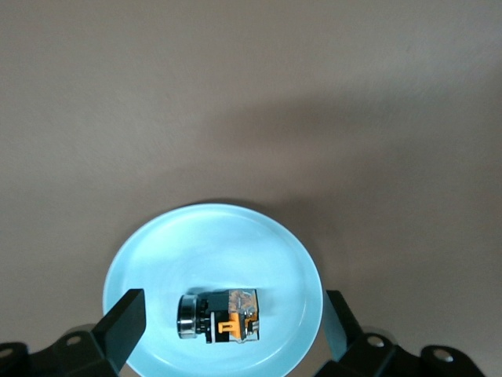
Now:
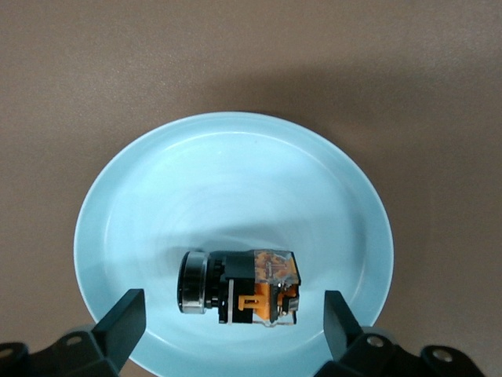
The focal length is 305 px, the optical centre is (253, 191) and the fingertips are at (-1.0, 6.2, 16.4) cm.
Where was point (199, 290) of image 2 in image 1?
[191, 322]
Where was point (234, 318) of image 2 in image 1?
[216, 339]
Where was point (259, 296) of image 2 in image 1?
[232, 322]
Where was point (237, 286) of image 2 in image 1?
[217, 316]
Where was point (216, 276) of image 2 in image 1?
[202, 311]
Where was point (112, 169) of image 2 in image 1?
[131, 242]
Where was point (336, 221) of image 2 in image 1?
[285, 271]
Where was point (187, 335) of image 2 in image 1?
[185, 358]
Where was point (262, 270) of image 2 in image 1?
[233, 304]
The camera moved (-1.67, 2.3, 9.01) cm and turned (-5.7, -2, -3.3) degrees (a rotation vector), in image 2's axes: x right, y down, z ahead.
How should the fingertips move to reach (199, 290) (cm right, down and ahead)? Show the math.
In image 1: (191, 322)
Lens distortion: small
Corrected for the turn = (191, 322) rotated by (5.7, 2, 3.3) degrees = (198, 283)
Disparity in y = 283 - 290 = -7 px, too small to triangulate
Depth by eye ≈ 16.5 cm
Right of the camera = (x - centre x) × depth / focal length = (199 - 253) × 16.5 / 305 = -2.9 cm
Down from the camera = (y - centre y) × depth / focal length = (290 - 191) × 16.5 / 305 = 5.4 cm
Offset = (right, down, depth) - fingertips = (-2.9, 5.4, 16.5) - (-1.0, 6.2, 16.4) = (-1.9, -0.8, 0.1) cm
If I closed now, would that point be between the fingertips? yes
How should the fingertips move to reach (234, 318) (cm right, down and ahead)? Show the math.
In image 1: (216, 339)
Lens distortion: small
Corrected for the turn = (216, 339) rotated by (5.7, 2, 3.3) degrees = (221, 301)
Disparity in y = 301 - 318 = -17 px
Pixels from centre = 301 - 191 = 110 px
Depth = (focal length × move down - pixels from centre × move ahead) / disparity = (305 × 2.3 - 110 × 9.01) / (-17) = (701.5 - 991.1) / (-17) = -289.6 / (-17) = 17.0 cm
Right of the camera = (x - centre x) × depth / focal length = (234 - 253) × 17.0 / 305 = -1.1 cm
Down from the camera = (y - centre y) × depth / focal length = (318 - 191) × 17.0 / 305 = 7.1 cm
Offset = (right, down, depth) - fingertips = (-1.1, 7.1, 17.0) - (-1.0, 6.2, 16.4) = (-0.1, 0.9, 0.6) cm
If I closed now, would that point be between the fingertips? yes
